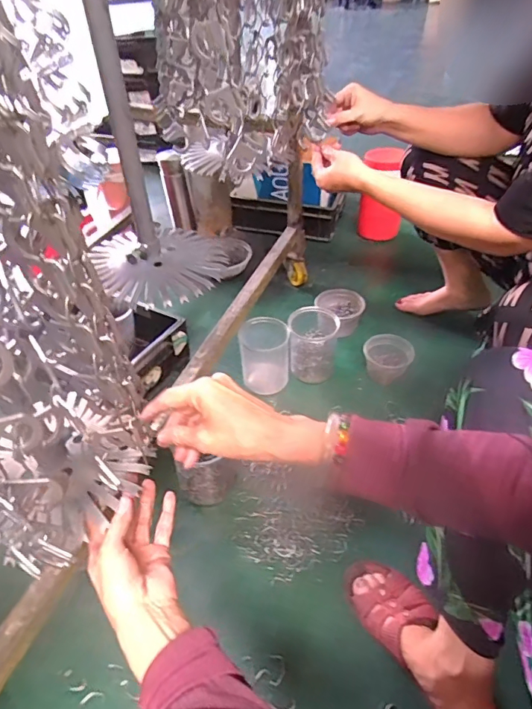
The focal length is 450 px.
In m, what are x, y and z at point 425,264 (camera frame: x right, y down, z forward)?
(0.418, -0.236, 1.197)

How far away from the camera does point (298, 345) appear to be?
100.1 centimetres

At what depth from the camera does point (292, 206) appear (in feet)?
3.72

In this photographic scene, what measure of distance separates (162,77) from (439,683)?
35.69 inches

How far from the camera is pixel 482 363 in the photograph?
0.50m

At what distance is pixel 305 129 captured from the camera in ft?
2.40

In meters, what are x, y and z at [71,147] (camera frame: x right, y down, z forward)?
(-0.381, -0.406, 0.892)

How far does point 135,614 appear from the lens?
0.37 metres

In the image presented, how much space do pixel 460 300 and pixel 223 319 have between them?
573 mm

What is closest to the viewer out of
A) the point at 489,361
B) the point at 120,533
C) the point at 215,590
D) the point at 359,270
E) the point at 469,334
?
the point at 120,533

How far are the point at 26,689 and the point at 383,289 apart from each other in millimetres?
1060

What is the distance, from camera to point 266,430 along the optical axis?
0.37 m

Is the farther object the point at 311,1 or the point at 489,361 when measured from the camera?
the point at 311,1

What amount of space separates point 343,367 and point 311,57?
603 millimetres

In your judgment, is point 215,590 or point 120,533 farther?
point 215,590

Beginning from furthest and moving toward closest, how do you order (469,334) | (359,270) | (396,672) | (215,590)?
(359,270) → (469,334) → (215,590) → (396,672)

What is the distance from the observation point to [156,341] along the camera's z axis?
94.4 cm

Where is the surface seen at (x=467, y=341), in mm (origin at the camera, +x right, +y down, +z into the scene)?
(462, -30, 1043)

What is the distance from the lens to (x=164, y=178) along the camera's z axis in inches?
54.59

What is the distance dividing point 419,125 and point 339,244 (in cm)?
68.6

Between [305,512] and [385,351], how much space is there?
40.0cm

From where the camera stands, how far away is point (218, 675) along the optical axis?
0.34 metres

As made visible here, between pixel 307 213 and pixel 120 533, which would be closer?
pixel 120 533
